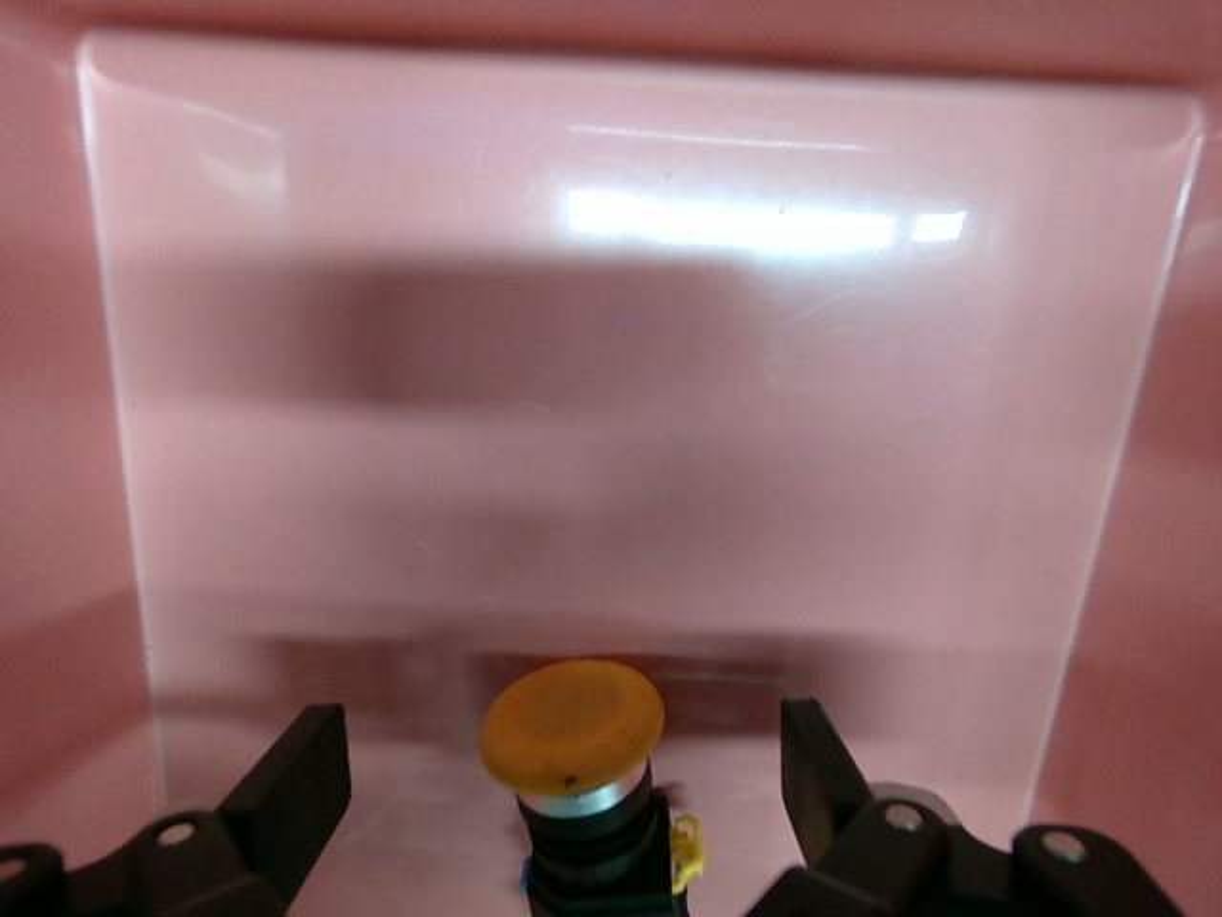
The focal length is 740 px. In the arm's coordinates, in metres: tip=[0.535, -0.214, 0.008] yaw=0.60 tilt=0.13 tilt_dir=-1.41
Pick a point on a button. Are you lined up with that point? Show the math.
Button: pixel (575, 723)
Going straight down, the gripper lands at: (567, 730)
Offset right in the image ~ 0.002 m
Offset up in the image ~ 0.003 m
Image right, in the arm's axes = (cos(yaw), sin(yaw)) = (cos(0.60), sin(0.60)) = (0.825, 0.565)
Image up, in the arm's axes = (-sin(yaw), cos(yaw)) = (-0.565, 0.825)
Move = offset right * image right + offset up * image up = 0.002 * (0.825, 0.565) + 0.003 * (-0.565, 0.825) = (0.000, 0.004) m
New position = tip + move = (0.535, -0.214) + (0.000, 0.004) = (0.535, -0.210) m
Length of the move = sqrt(0.000**2 + 0.004**2) = 0.004 m
Lined up (within 0.02 m)? 0.004 < 0.02, so yes
